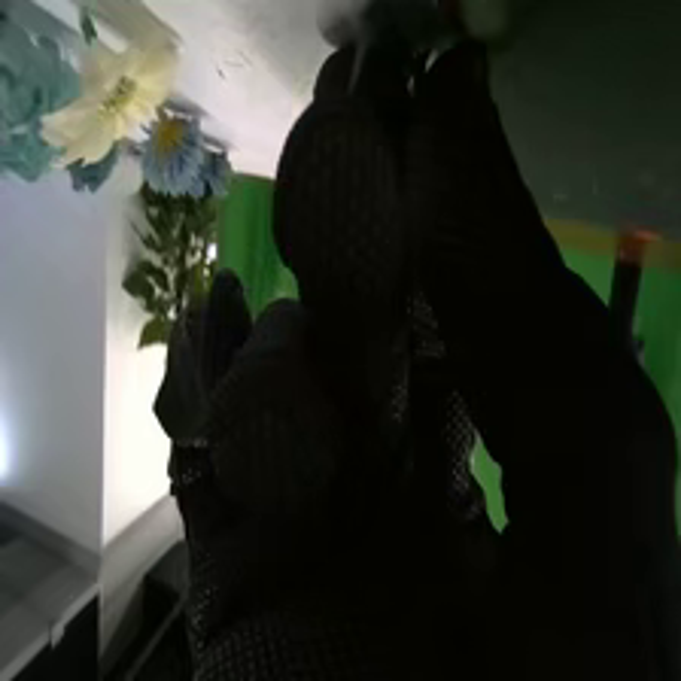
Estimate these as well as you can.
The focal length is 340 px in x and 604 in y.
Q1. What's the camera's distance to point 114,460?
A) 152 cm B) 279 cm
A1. B) 279 cm

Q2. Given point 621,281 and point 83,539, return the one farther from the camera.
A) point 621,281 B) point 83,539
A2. B) point 83,539

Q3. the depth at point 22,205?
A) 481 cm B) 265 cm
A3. B) 265 cm

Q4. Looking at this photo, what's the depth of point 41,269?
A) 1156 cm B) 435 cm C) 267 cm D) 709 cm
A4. C) 267 cm

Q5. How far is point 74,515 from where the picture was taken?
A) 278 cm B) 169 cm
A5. A) 278 cm

